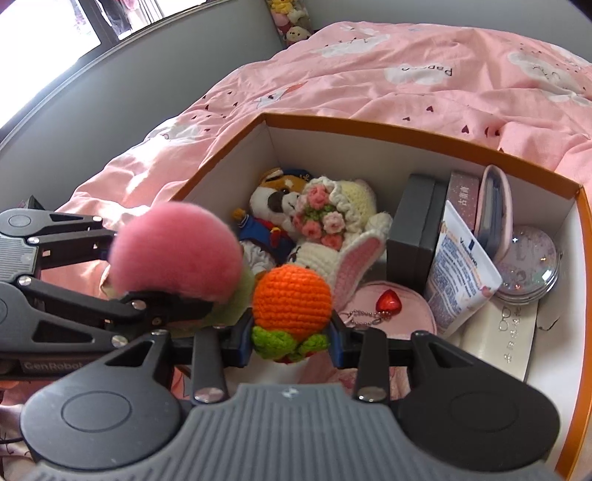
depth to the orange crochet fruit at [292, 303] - 0.116 metres
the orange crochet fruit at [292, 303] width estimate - 0.036 metres
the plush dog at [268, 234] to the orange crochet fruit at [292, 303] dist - 0.137 metres
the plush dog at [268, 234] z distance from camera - 0.247 metres
